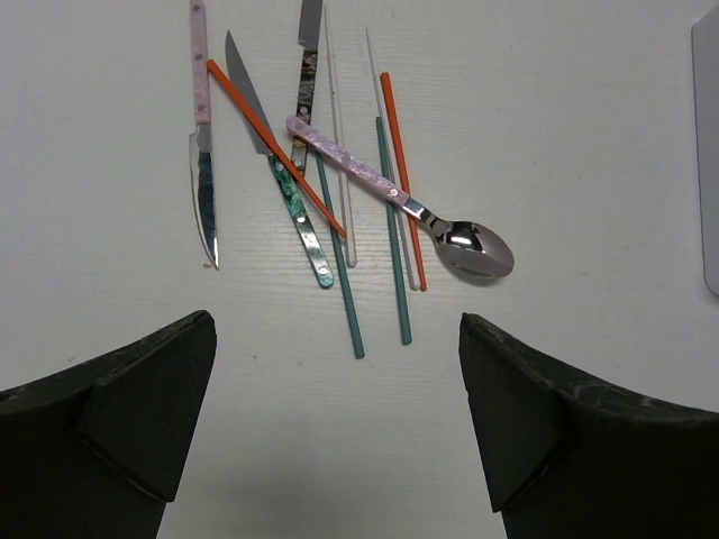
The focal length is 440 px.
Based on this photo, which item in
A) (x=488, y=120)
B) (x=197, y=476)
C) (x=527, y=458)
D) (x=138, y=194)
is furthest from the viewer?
(x=488, y=120)

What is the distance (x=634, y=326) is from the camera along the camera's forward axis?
1.163 feet

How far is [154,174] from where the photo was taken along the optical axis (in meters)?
0.351

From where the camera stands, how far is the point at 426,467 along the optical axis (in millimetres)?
328

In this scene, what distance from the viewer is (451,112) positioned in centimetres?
37.5

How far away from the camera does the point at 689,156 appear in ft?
1.251

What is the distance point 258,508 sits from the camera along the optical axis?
317 millimetres

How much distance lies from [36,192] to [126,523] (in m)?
0.342

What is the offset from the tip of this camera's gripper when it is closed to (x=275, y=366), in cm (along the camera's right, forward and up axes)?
(-5.2, 18.4, -5.3)

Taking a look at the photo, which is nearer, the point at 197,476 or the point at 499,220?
the point at 197,476

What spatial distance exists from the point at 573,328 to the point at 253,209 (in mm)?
273

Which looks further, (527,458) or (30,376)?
(30,376)

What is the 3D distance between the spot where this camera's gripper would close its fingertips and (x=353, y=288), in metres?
0.197

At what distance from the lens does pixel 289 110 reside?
367 millimetres

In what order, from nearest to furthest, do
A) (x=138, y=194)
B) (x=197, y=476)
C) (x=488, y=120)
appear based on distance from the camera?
1. (x=197, y=476)
2. (x=138, y=194)
3. (x=488, y=120)

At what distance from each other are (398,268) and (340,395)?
0.107m

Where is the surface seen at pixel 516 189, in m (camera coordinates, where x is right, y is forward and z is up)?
(0.138, 0.367, 0.071)

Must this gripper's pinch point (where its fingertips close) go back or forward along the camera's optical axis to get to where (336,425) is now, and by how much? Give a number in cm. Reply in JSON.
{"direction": "forward", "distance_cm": 18.0}

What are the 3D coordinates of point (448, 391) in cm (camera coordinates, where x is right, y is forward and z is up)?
(7.5, 33.8, -9.0)

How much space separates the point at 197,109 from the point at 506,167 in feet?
0.853

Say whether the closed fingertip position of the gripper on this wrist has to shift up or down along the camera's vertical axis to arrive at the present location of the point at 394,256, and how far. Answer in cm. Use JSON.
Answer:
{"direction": "up", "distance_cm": 3.0}

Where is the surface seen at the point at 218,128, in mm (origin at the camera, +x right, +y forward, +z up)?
(-109, 361, 119)

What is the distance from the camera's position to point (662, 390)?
1.140 feet

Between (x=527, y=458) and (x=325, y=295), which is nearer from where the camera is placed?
(x=527, y=458)

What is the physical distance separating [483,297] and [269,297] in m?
0.169

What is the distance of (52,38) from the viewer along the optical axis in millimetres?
365

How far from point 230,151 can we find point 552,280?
0.924 ft
